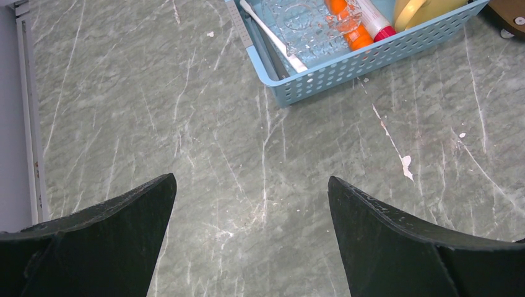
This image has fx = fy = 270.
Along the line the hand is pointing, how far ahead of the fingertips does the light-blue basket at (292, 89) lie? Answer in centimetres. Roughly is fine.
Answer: 20
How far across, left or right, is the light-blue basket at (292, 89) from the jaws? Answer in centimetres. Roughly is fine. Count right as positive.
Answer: 4
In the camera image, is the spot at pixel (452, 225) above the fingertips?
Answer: No
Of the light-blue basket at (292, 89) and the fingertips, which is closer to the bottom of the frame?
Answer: The fingertips
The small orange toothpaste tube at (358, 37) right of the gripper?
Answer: Yes
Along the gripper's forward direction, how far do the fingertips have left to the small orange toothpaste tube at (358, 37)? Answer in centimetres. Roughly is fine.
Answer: 28
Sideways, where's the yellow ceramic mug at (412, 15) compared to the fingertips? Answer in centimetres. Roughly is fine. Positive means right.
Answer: 17
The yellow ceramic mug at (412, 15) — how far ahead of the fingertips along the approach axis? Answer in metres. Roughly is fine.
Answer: 0.23
